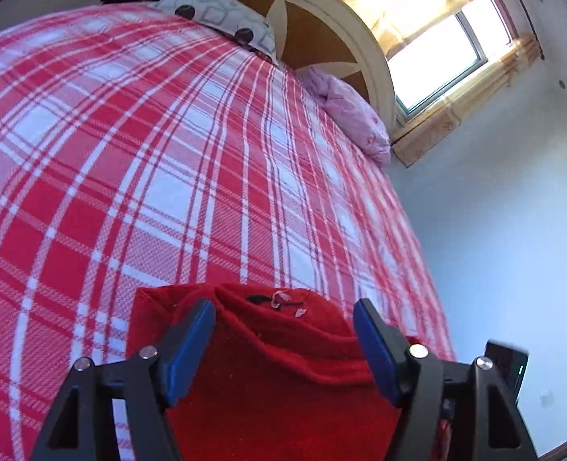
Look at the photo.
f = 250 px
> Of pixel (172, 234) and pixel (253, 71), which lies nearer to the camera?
pixel (172, 234)
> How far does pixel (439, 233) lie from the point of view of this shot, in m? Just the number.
1.639
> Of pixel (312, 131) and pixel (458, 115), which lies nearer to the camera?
pixel (312, 131)
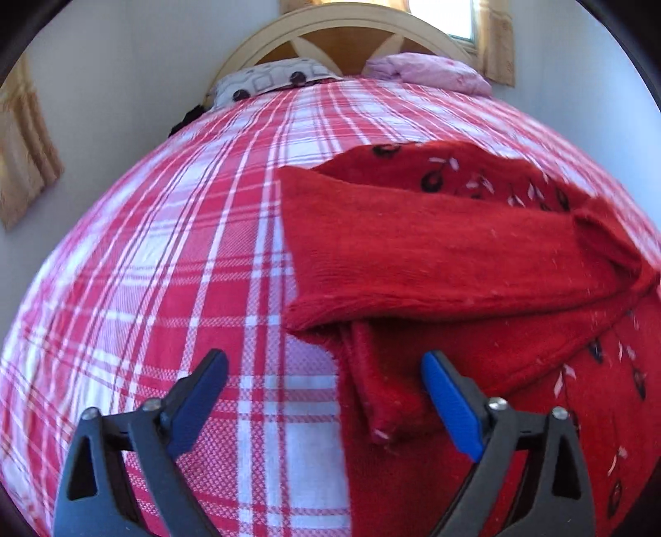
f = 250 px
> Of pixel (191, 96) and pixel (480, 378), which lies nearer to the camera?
pixel (480, 378)
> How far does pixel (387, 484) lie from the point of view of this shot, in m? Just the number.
0.077
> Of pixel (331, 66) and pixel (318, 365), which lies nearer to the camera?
pixel (318, 365)
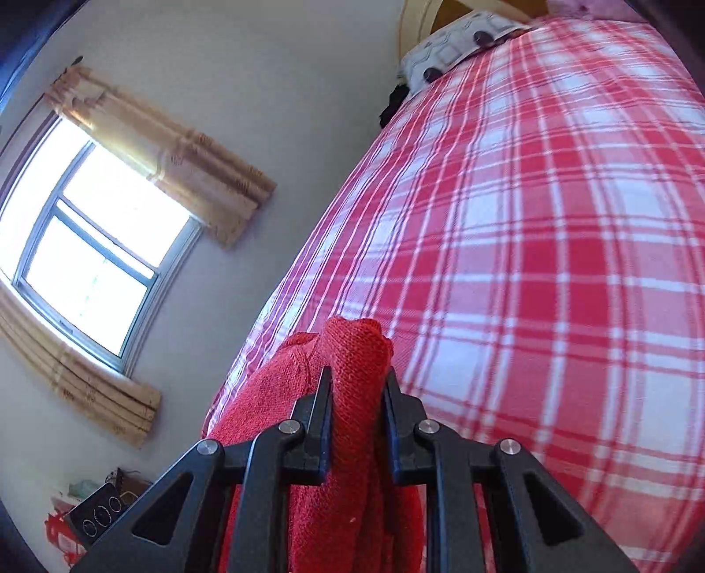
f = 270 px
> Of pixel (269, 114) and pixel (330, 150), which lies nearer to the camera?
pixel (269, 114)
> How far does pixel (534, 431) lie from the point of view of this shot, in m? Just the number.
0.122
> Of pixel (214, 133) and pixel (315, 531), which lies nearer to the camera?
pixel (315, 531)
